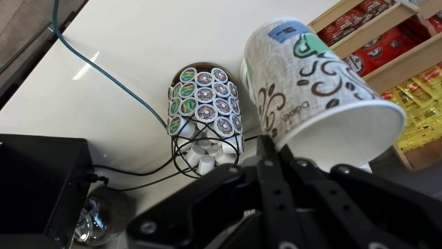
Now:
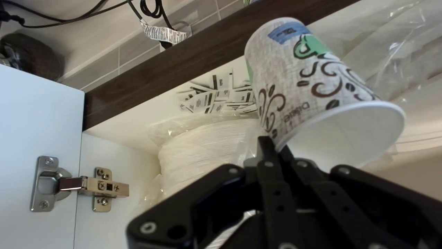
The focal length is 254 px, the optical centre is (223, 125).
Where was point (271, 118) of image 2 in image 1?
moved
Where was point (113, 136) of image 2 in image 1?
out of view
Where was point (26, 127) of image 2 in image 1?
out of view
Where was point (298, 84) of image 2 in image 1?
moved
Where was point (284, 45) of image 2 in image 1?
moved
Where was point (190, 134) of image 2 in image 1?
out of view
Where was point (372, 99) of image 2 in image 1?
moved
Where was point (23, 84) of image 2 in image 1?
out of view
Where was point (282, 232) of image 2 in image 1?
on the gripper
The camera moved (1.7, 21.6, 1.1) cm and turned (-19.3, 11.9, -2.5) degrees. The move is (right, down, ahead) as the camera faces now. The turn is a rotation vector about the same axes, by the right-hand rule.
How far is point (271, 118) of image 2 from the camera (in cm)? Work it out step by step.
Match in image 1: it moved, so can't triangulate
Estimated depth ≈ 15.6 cm
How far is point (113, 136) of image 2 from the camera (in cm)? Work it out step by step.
Match in image 1: out of view, so can't triangulate
Estimated depth ≈ 34.6 cm
